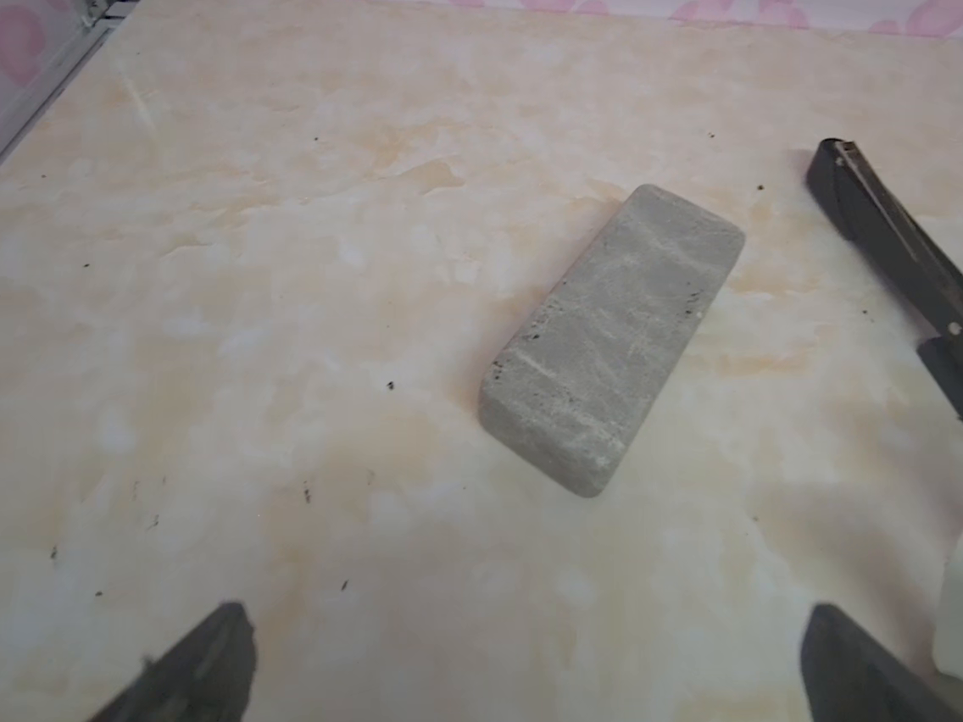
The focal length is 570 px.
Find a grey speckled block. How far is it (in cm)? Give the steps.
Location: (579, 373)
Edges: (547, 297), (671, 369)
Size in pixels = √((671 - 547)² + (369 - 297)²) = 143 px
Actual size ≈ 6.3 cm
Depth = focal length · actual size / size in pixels = 570 · 6.3 / 143 = 25.1 cm
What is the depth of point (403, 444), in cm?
25.8
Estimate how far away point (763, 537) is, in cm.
24.4
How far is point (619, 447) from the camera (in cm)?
22.7
